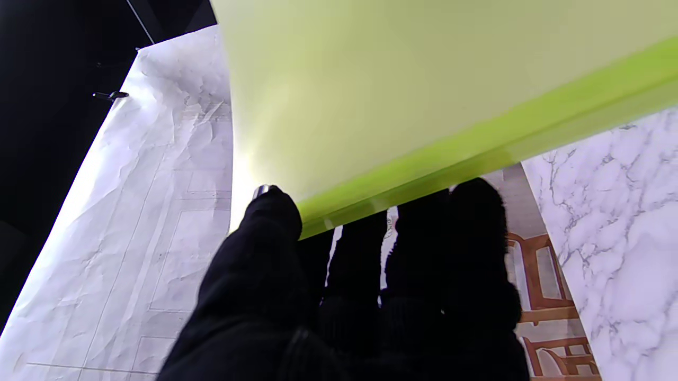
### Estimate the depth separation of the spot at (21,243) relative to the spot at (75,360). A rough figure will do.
The spot at (21,243) is more remote from the camera than the spot at (75,360) by 1.35 m.

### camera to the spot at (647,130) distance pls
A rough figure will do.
The distance from the camera to the spot at (647,130) is 0.27 m.

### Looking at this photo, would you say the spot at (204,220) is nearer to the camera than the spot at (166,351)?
No

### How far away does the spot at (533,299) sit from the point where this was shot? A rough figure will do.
The distance between the lens and the spot at (533,299) is 0.50 m.

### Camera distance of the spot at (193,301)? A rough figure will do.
From where the picture was taken, the spot at (193,301) is about 0.56 m away.

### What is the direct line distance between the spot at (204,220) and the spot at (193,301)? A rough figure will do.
The Euclidean distance from the spot at (204,220) to the spot at (193,301) measures 0.17 m.

